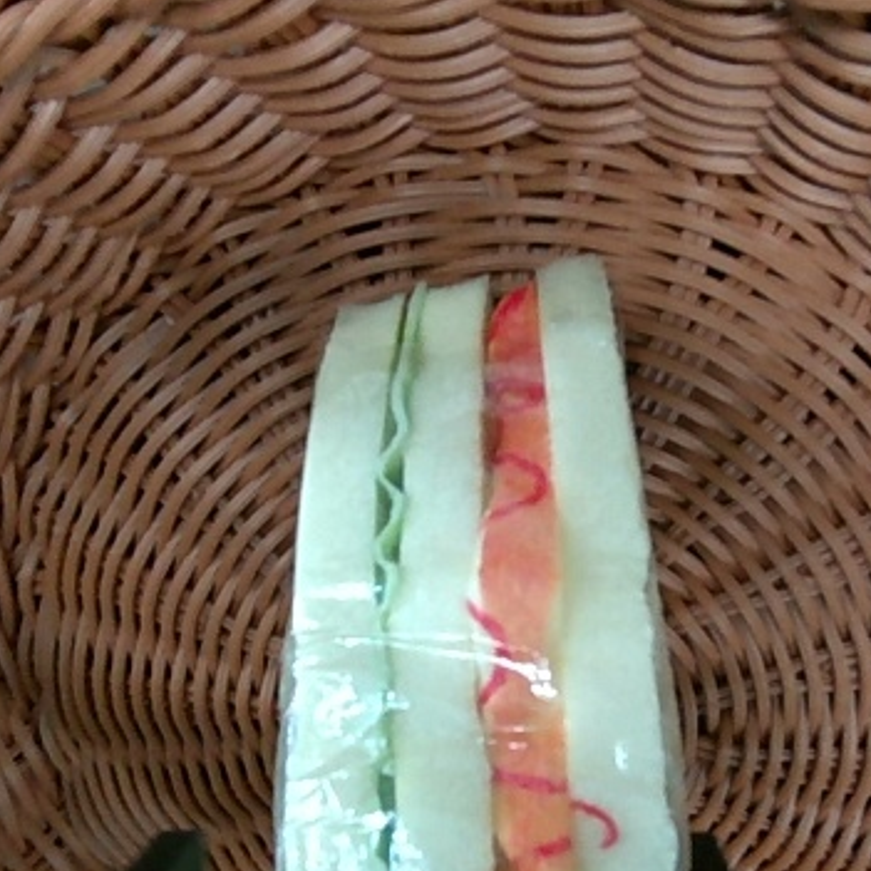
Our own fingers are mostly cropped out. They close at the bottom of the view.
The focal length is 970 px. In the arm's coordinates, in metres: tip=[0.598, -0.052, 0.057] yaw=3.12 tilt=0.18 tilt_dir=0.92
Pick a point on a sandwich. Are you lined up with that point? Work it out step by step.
Sandwich: at (472, 693)
Where the gripper would land: (480, 733)
Gap right in the picture ~ 0.009 m
Gap up in the picture ~ 0.045 m
Picture right, in the arm's axes = (cos(yaw), sin(yaw)) = (cos(3.12), sin(3.12)) = (-1.000, 0.022)
Picture up, in the arm's axes = (-sin(yaw), cos(yaw)) = (-0.022, -1.000)
Move = gap right * picture right + gap up * picture up = 0.009 * (-1.000, 0.022) + 0.045 * (-0.022, -1.000) = (-0.010, -0.045) m
Target = tip + move = (0.598, -0.052) + (-0.010, -0.045) = (0.588, -0.097) m
Length of the move = sqrt((-0.010)**2 + (-0.045)**2) = 0.046 m
Lined up (within 0.02 m)? 0.046 >= 0.02, so no
